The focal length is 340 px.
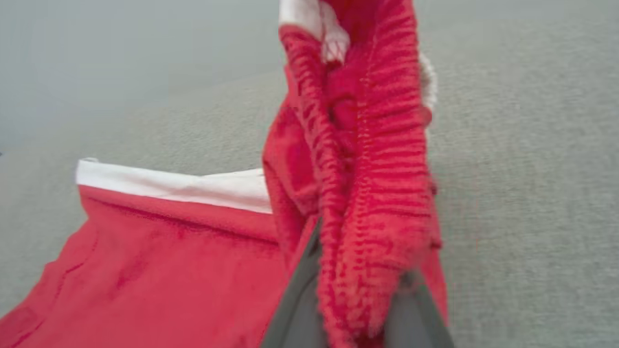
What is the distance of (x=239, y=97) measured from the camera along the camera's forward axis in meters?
0.324

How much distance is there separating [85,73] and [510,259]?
884 millimetres

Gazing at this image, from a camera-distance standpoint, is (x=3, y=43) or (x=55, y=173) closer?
(x=55, y=173)

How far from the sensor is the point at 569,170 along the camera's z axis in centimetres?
14.1

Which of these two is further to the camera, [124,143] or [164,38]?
[164,38]

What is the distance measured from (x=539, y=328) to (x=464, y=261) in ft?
0.113

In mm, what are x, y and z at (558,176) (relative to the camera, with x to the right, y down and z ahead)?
(112, 1, 140)

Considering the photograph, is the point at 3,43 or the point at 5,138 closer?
the point at 3,43

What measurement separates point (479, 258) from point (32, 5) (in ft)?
2.876

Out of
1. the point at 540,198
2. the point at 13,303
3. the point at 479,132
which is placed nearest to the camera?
the point at 540,198

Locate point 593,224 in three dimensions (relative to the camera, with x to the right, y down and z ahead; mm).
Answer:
(112, 20, 121)

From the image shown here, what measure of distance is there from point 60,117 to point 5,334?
2.727ft

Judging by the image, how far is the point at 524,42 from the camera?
22.1cm

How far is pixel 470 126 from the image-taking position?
0.595 feet

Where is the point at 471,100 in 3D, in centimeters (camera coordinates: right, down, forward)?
(9.9, -4.5, 19.7)

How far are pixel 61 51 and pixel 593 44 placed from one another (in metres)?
0.893

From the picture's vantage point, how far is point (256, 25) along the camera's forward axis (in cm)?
62.3

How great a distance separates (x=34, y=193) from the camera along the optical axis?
34.0 cm

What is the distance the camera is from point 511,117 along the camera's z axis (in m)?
0.175

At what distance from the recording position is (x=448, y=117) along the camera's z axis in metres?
0.193

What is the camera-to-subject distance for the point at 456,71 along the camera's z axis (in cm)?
22.4

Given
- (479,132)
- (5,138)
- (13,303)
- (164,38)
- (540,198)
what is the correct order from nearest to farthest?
1. (540,198)
2. (479,132)
3. (13,303)
4. (164,38)
5. (5,138)

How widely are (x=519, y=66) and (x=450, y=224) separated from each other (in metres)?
0.129
